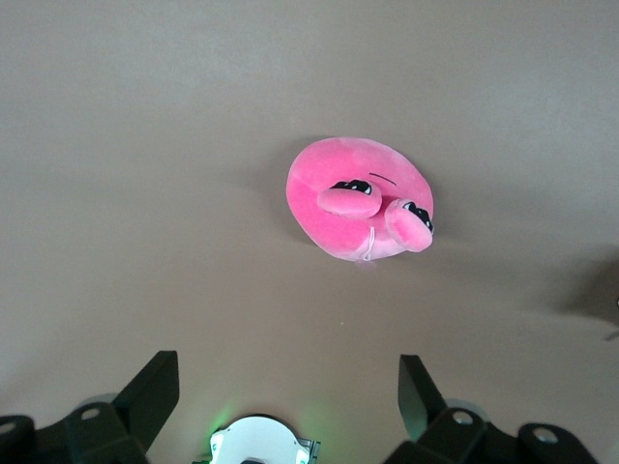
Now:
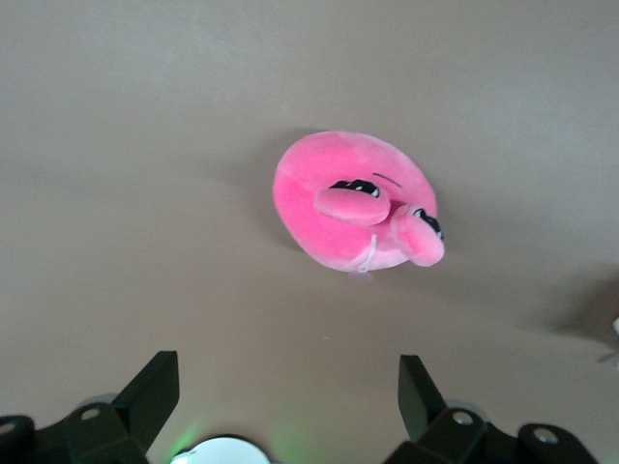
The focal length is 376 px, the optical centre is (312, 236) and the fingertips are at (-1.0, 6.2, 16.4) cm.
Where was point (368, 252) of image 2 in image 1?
[369, 243]
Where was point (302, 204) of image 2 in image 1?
[310, 203]
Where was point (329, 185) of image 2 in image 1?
[330, 185]
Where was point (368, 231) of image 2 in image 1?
[367, 224]
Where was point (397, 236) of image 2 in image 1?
[389, 227]
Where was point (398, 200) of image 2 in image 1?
[391, 195]
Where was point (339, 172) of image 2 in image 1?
[340, 174]
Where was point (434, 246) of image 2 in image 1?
[422, 234]
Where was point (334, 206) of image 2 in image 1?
[332, 203]
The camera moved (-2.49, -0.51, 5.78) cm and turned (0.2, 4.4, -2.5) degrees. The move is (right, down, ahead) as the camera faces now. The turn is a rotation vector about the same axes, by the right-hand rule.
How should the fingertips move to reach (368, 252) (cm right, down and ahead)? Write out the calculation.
Same point in image 1: (369, 243)
Lens distortion: small
Corrected for the turn = (369, 243) rotated by (-0.2, -4.4, 2.5) degrees = (339, 246)
Shift in x = 339 - 368 = -29 px
Pixels from centre = 339 - 312 = 27 px
Depth = (focal length * move right - pixels from centre * move ahead) / shift = (376 * (-2.49) - 27 * 5.78) / (-29) = (-936.24 - 156.06) / (-29) = -1092.3 / (-29) = 37.7 cm
Right of the camera = (x - centre x) * depth / focal length = (368 - 312) * 37.7 / 376 = 5.6 cm
Down from the camera = (y - centre y) * depth / focal length = (252 - 236) * 37.7 / 376 = 1.6 cm
From the fingertips = (right, down, depth) - fingertips = (5.6, 1.6, 37.7) - (-1.0, 6.2, 16.4) = (6.6, -4.6, 21.3) cm
Between the fingers? no
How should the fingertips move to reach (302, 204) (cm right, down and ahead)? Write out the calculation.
Same point in image 1: (310, 203)
Lens distortion: small
Corrected for the turn = (310, 203) rotated by (-0.2, -4.4, 2.5) degrees = (282, 204)
Shift in x = 282 - 302 = -20 px
Pixels from centre = 282 - 312 = -30 px
Depth = (focal length * move right - pixels from centre * move ahead) / shift = (376 * (-2.49) - (-30) * 5.78) / (-20) = (-936.24 - (-173.4)) / (-20) = -762.84 / (-20) = 38.1 cm
Right of the camera = (x - centre x) * depth / focal length = (302 - 312) * 38.1 / 376 = -1.0 cm
Down from the camera = (y - centre y) * depth / focal length = (204 - 236) * 38.1 / 376 = -3.2 cm
From the fingertips = (right, down, depth) - fingertips = (-1.0, -3.2, 38.1) - (-1.0, 6.2, 16.4) = (0.0, -9.4, 21.7) cm
Between the fingers? no
